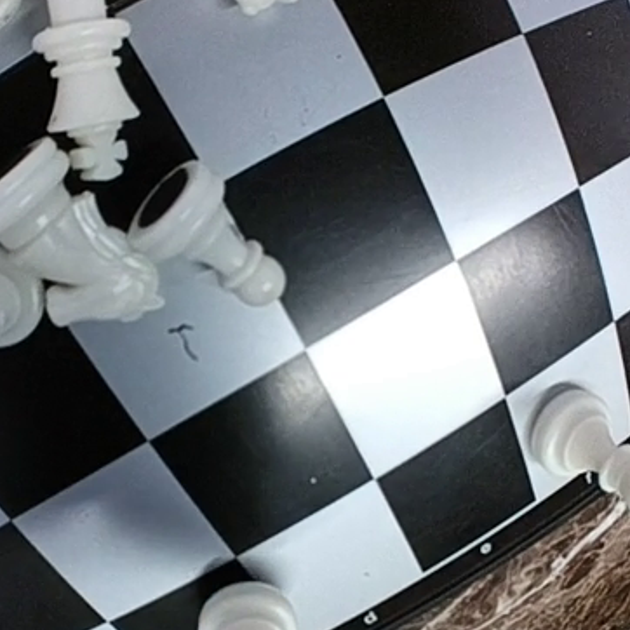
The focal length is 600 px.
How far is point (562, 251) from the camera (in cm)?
10.4
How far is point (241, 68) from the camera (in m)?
0.083
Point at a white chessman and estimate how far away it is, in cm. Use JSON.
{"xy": [185, 220], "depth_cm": 7.6}
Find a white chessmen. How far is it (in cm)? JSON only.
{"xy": [571, 437], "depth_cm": 10.9}
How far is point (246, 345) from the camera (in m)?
0.100
